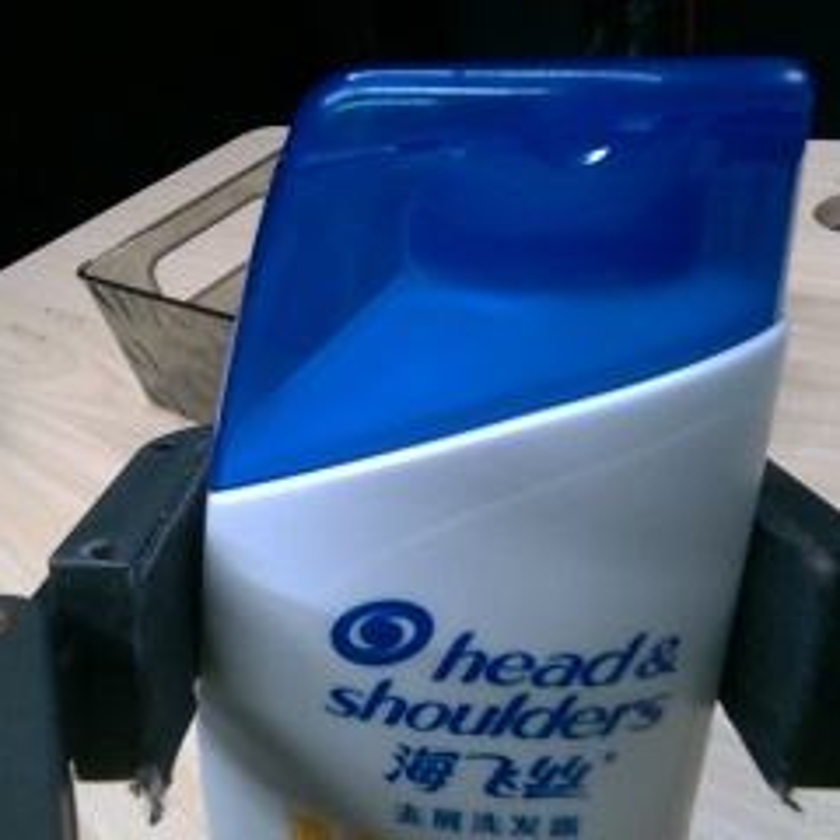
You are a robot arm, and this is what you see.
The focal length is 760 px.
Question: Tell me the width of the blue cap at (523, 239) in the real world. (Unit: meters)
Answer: 0.028 m

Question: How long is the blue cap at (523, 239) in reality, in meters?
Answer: 0.046 m

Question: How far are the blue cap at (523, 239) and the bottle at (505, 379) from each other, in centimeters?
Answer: 1.2 cm

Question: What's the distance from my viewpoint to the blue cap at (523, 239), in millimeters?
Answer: 63 mm

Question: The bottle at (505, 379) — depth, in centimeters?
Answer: 6.6 cm

